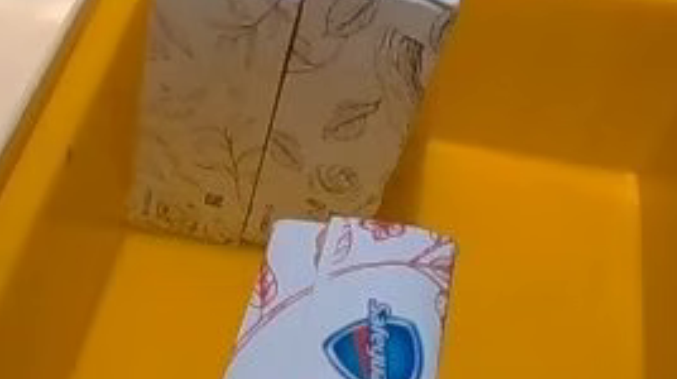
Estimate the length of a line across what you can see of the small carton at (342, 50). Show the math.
Physical size ≈ 3.3 cm
Endpoints: (296, 38), (428, 74)
Size in the image = √((428 - 296)² + (74 - 38)²) = 137 px
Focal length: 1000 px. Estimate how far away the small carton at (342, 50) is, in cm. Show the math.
Distance = focal length · physical size / size in the image = 1000 · 3.3 / 137 = 24.1 cm
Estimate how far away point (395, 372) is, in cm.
15.8
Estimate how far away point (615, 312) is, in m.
0.296
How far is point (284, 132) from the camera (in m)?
0.264
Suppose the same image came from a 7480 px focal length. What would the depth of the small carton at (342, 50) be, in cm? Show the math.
Distance = focal length · physical size / size in the image = 7480 · 3.3 / 137 = 180.2 cm
